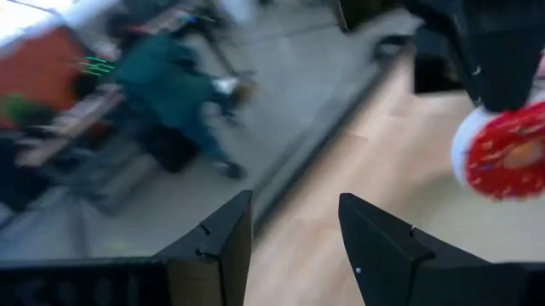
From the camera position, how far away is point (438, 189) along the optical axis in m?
0.324

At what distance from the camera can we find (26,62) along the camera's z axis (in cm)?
283.0

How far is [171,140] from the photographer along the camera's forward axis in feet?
9.581

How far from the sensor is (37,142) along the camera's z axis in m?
2.922

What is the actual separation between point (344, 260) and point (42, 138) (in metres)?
3.704

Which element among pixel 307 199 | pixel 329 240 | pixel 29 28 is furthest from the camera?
pixel 29 28

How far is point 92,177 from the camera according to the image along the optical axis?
319.6 cm

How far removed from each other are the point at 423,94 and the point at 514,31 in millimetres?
116

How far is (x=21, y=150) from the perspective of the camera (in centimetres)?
288.2

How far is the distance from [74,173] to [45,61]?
4.048ft

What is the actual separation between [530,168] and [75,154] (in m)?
3.824

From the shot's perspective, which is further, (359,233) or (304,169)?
(304,169)

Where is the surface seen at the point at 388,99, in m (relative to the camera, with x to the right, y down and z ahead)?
(0.205, -0.102, 0.496)

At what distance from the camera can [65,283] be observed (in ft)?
0.116

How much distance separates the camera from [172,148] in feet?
9.562

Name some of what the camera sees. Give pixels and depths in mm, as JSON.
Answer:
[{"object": "red donut", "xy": [510, 153], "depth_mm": 98}]

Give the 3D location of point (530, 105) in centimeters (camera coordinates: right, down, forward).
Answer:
(8.7, -1.7, 9.3)

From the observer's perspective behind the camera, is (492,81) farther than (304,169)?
No
